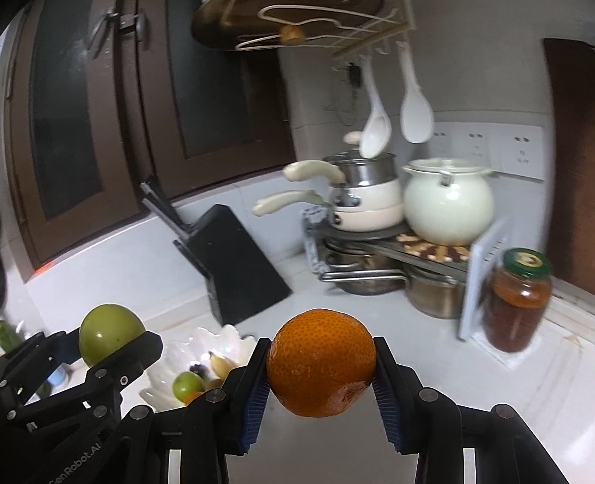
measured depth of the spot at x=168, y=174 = 55.5 centimeters
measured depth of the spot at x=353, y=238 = 48.2 centimeters
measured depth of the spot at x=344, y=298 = 53.7 centimeters
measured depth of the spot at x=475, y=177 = 32.6 centimeters
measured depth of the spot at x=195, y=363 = 39.7 centimeters
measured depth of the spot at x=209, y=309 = 58.8 centimeters
